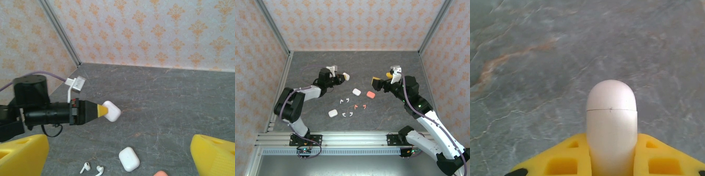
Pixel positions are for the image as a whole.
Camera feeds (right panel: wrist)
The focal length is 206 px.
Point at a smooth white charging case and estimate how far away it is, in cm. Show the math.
Pixel: (611, 123)
Edges: (587, 137), (636, 137)
Size in the image = 636 - 587 = 49 px
True size ≈ 1.9 cm
Distance = focal length × true size / size in the image = 206 × 1.9 / 49 = 8.0 cm
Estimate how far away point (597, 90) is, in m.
0.082
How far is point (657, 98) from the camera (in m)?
0.309
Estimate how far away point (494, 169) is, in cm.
14.4
